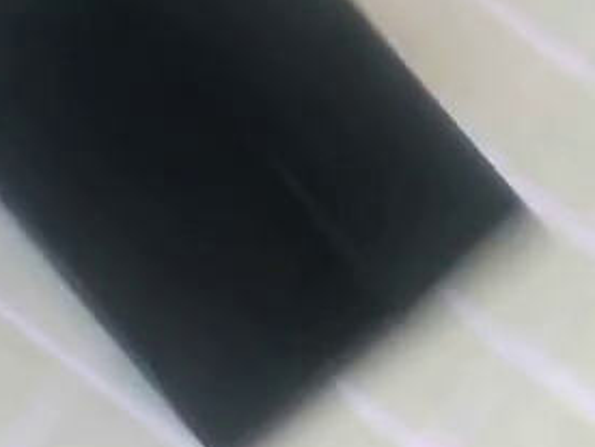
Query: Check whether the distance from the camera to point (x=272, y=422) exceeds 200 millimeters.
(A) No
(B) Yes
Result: B
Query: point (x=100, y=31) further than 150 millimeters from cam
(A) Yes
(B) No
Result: A
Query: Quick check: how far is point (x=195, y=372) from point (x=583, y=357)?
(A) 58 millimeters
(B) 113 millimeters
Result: B
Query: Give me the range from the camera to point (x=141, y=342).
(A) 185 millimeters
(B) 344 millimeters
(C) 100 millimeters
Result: B
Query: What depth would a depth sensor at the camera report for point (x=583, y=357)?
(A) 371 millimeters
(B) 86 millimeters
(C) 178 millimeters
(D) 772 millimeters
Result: A
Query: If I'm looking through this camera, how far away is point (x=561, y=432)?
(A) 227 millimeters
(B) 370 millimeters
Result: B
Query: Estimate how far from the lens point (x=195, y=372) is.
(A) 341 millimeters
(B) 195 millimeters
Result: A
